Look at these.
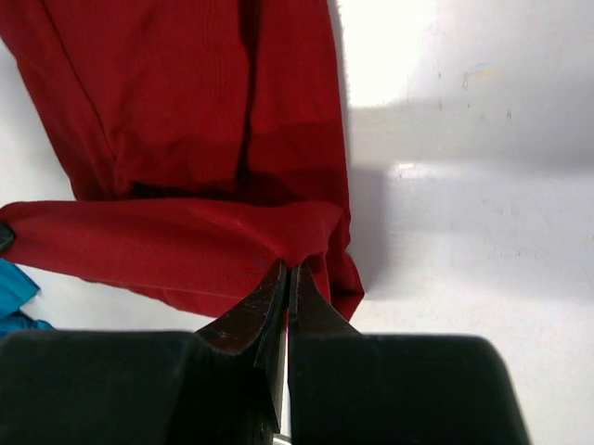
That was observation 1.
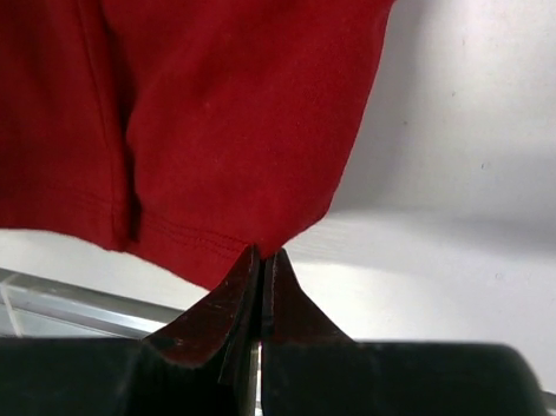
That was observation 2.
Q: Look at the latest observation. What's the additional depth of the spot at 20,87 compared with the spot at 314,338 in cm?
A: 11.7 centimeters
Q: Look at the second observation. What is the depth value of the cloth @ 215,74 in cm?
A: 16.3 centimeters
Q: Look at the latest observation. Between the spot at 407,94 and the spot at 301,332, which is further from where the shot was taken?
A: The spot at 407,94
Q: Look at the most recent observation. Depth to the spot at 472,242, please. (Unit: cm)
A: 17.6 centimeters
